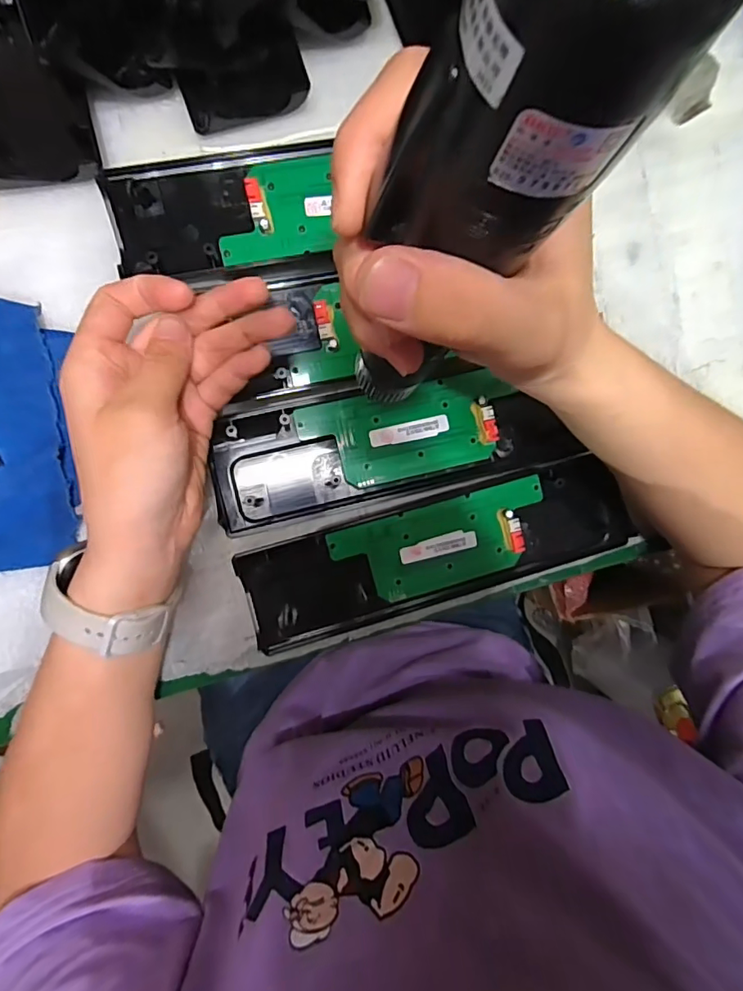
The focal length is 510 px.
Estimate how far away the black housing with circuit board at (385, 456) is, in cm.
31.0
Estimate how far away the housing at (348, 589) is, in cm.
32.0
